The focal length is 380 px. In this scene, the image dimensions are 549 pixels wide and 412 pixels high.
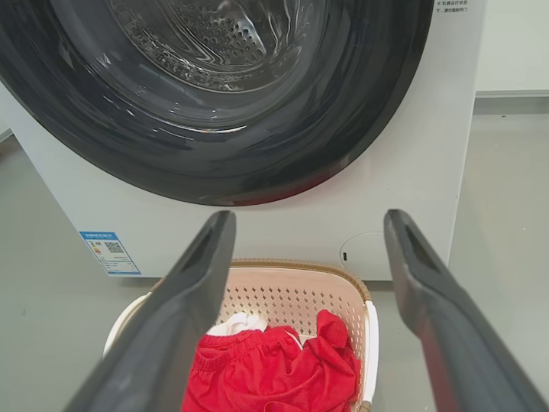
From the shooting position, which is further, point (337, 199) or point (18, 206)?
point (18, 206)

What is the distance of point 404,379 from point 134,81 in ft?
1.72

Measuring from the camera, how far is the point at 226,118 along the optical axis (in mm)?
464

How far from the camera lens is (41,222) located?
3.306ft

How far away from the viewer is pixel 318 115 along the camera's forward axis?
1.353 feet

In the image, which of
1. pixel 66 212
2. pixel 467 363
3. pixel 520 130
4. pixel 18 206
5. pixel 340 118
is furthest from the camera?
pixel 18 206

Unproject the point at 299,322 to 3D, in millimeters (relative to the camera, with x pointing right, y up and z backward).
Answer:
(39, -173, -558)

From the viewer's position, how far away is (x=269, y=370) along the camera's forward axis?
1.576 feet

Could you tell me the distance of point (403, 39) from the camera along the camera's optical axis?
13.53 inches

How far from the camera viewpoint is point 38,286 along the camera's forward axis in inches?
31.82

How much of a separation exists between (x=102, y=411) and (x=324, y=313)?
461mm

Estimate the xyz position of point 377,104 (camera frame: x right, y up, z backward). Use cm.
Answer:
(10.9, 10.7, -38.5)

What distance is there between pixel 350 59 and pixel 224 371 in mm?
411

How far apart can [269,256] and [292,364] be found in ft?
0.60

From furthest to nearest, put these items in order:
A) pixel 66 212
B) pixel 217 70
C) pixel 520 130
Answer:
pixel 520 130 → pixel 66 212 → pixel 217 70

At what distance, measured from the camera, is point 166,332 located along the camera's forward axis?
77 mm

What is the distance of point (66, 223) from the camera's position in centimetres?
97.8

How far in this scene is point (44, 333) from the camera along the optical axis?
70.0 centimetres

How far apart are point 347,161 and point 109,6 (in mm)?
329

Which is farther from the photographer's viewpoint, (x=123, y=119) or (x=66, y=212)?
(x=66, y=212)

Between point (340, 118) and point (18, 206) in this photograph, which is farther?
point (18, 206)

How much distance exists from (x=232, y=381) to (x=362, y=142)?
0.34 meters

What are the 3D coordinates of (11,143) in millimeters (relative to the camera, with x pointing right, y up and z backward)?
(-930, 223, -1450)
